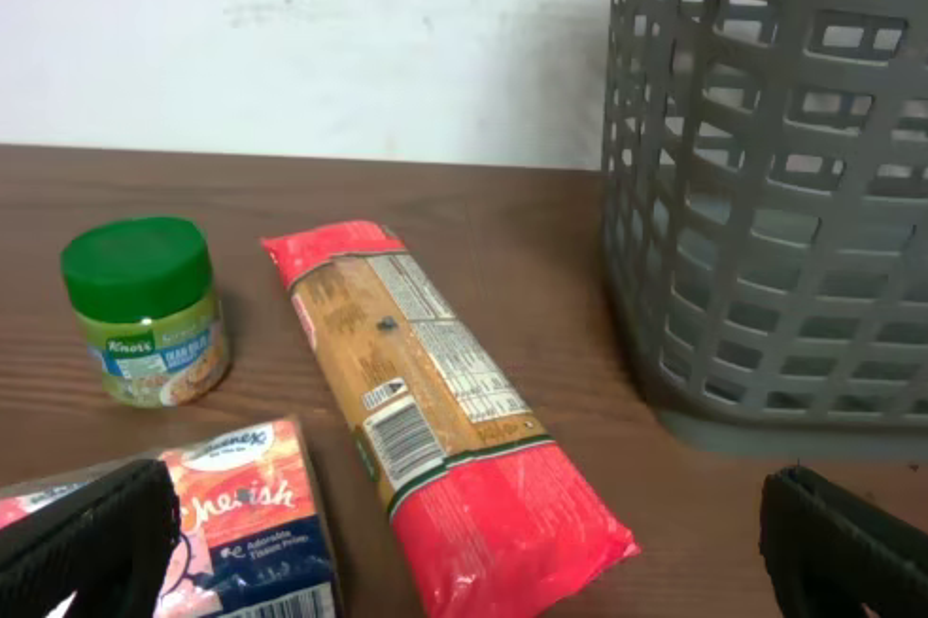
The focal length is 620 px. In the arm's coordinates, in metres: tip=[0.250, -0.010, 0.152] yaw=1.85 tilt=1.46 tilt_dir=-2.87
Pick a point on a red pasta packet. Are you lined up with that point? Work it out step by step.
Red pasta packet: pixel (509, 532)
Going straight down, the gripper lands: below the image
Offset right in the image: about 0.024 m
Offset up in the image: about 0.087 m
Image right, in the arm's axes = (cos(yaw), sin(yaw)) = (cos(1.85), sin(1.85)) = (-0.276, 0.961)
Image up, in the arm's axes = (-sin(yaw), cos(yaw)) = (-0.961, -0.276)
Move = offset right * image right + offset up * image up = 0.024 * (-0.276, 0.961) + 0.087 * (-0.961, -0.276) = (-0.090, -0.001) m
New position = tip + move = (0.250, -0.010) + (-0.090, -0.001) = (0.160, -0.011) m
Distance to move = sqrt((-0.090)^2 + (-0.001)^2) = 0.090 m
Lined up (within 0.02 m)? 0.090 >= 0.02, so no
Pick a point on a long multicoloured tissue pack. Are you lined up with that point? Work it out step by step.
Long multicoloured tissue pack: pixel (252, 560)
Going straight down, the gripper lands: below the image
Offset right in the image: about -0.065 m
Offset up in the image: about 0.058 m
Image right, in the arm's axes = (cos(yaw), sin(yaw)) = (cos(1.85), sin(1.85)) = (-0.276, 0.961)
Image up, in the arm's axes = (-sin(yaw), cos(yaw)) = (-0.961, -0.276)
Move = offset right * image right + offset up * image up = -0.065 * (-0.276, 0.961) + 0.058 * (-0.961, -0.276) = (-0.038, -0.078) m
New position = tip + move = (0.250, -0.010) + (-0.038, -0.078) = (0.212, -0.088) m
Distance to move = sqrt((-0.038)^2 + (-0.078)^2) = 0.087 m
Lined up (within 0.02 m)? 0.087 >= 0.02, so no
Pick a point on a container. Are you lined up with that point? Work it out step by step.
Container: pixel (135, 261)
Going straight down, the gripper lands: below the image
Offset right in the image: about -0.154 m
Offset up in the image: about 0.188 m
Image right, in the arm's axes = (cos(yaw), sin(yaw)) = (cos(1.85), sin(1.85)) = (-0.276, 0.961)
Image up, in the arm's axes = (-sin(yaw), cos(yaw)) = (-0.961, -0.276)
Move = offset right * image right + offset up * image up = -0.154 * (-0.276, 0.961) + 0.188 * (-0.961, -0.276) = (-0.138, -0.200) m
New position = tip + move = (0.250, -0.010) + (-0.138, -0.200) = (0.112, -0.210) m
Distance to move = sqrt((-0.138)^2 + (-0.200)^2) = 0.243 m
Lined up (within 0.02 m)? 0.243 >= 0.02, so no
